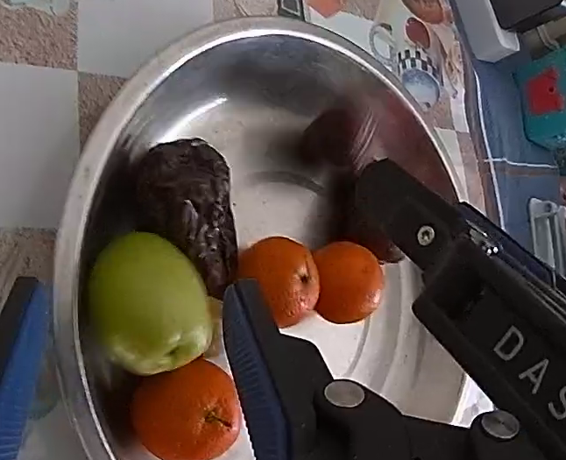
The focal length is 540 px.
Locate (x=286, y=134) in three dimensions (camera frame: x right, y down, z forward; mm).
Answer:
(2, -43, 247)

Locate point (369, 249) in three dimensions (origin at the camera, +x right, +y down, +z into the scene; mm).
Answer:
(39, 9, 238)

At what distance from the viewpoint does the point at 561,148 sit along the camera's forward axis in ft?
1.634

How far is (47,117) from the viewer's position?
0.174 m

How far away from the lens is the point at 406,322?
0.286 metres

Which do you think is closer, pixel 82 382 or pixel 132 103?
pixel 82 382

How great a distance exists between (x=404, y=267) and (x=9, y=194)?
0.204 metres

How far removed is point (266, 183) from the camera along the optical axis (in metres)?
0.237

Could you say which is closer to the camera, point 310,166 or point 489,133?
point 310,166

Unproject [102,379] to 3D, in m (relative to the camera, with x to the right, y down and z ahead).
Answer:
(-0.056, 0.051, 0.166)

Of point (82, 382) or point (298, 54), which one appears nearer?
point (82, 382)

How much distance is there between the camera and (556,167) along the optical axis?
0.495 meters

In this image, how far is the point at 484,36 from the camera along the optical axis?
0.399 m

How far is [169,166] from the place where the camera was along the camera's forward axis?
0.570 feet

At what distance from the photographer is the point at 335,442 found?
0.239ft

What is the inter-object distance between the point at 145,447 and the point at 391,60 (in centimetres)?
25.2

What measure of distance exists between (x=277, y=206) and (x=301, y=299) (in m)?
0.052

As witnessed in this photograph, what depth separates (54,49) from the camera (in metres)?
0.177

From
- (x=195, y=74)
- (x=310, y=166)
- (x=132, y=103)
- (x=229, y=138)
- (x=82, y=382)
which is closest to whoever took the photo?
(x=82, y=382)

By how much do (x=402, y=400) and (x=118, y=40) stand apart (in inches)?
8.79

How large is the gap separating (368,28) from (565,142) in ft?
0.886

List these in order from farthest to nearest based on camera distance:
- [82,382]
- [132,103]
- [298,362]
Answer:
1. [132,103]
2. [82,382]
3. [298,362]
